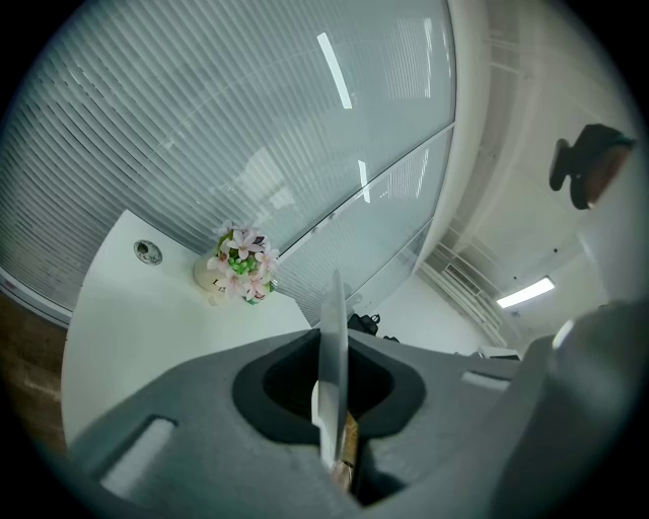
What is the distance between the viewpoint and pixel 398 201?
897 millimetres

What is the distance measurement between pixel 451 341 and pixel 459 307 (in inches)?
32.92

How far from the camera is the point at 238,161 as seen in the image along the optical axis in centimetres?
33.6

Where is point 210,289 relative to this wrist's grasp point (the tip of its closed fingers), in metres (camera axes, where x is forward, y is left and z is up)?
(0.207, 0.280, -0.026)

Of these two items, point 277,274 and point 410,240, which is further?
point 410,240

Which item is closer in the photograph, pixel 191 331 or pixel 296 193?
pixel 191 331

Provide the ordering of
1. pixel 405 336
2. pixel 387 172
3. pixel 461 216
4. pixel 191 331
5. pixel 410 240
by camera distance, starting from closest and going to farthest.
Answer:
pixel 191 331, pixel 387 172, pixel 410 240, pixel 461 216, pixel 405 336

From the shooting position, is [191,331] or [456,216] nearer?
[191,331]

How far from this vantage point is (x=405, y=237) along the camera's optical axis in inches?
56.08

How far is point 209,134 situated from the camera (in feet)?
0.82

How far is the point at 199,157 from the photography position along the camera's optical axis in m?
0.27

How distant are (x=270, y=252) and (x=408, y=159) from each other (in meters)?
0.85

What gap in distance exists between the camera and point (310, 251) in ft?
2.40

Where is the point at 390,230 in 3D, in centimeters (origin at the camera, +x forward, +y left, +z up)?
(111.1, -51.8, 20.1)

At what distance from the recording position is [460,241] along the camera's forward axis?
97.16 inches

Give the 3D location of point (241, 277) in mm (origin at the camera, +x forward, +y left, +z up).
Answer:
(289, 166, -42)

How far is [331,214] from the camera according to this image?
0.63 m

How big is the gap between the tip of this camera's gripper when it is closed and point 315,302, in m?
1.09

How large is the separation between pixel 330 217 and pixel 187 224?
0.51 m

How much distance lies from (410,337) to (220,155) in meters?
3.94

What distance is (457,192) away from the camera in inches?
64.59

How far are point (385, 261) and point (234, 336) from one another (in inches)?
57.79

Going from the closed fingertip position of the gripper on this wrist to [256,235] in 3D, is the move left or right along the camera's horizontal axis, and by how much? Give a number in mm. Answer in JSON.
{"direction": "left", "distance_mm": 160}

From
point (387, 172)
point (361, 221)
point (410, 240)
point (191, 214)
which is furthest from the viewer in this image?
point (410, 240)

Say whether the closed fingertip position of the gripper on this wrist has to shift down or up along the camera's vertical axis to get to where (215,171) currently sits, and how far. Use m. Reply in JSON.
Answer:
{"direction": "up", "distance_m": 0.273}

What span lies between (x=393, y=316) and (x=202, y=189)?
12.207 ft

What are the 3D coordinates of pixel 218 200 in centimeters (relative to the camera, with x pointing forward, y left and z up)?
(36.9, 29.6, 16.0)
